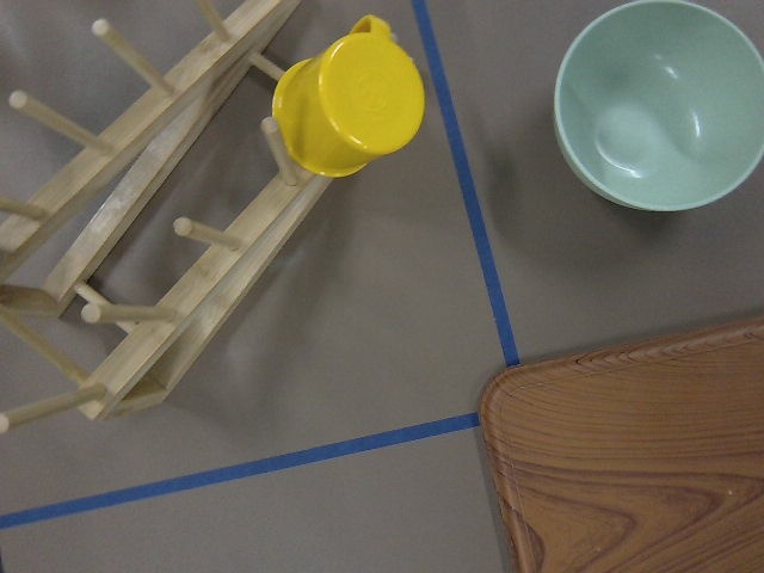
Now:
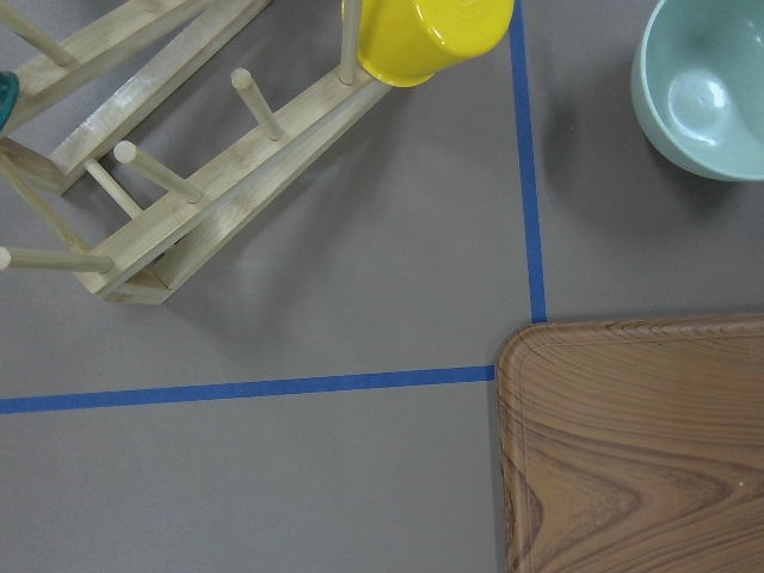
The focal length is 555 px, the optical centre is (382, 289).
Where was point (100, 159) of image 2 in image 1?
[88, 280]
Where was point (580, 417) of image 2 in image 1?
[564, 451]
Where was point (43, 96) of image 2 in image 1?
[22, 249]
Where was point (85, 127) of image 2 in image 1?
[69, 255]
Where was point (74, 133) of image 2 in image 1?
[60, 262]
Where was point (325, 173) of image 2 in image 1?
[292, 259]
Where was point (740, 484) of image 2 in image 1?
[729, 492]
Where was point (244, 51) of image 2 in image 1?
[199, 162]
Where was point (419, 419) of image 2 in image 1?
[414, 474]
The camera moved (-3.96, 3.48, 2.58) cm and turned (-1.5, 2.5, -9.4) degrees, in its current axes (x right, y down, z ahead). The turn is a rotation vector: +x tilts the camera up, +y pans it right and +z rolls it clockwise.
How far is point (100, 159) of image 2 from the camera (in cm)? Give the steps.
Match in image 1: (88, 280)
Lens distortion: small
Corrected for the turn = (88, 280) rotated by (1.5, -2.5, 9.4) degrees = (63, 214)
Parallax in y = 214 - 159 = 55 px
Pixels from centre = 214 - 289 = -75 px
Depth = (focal length · move down - pixels from centre · move ahead) / parallax = (555 · 3.48 - (-75) · 2.58) / 55 = (1931.4 - (-193.5)) / 55 = 2124.9 / 55 = 38.6 cm
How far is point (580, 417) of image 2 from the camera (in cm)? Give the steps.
Match in image 1: (564, 451)
Lens distortion: small
Corrected for the turn = (564, 451) rotated by (1.5, -2.5, 9.4) degrees = (509, 459)
Parallax in x = 509 - 580 = -71 px
Pixels from centre = 509 - 382 = 127 px
Depth = (focal length · move right - pixels from centre · move ahead) / parallax = (555 · (-3.96) - 127 · 2.58) / (-71) = (-2197.8 - 327.66) / (-71) = -2525.46 / (-71) = 35.6 cm
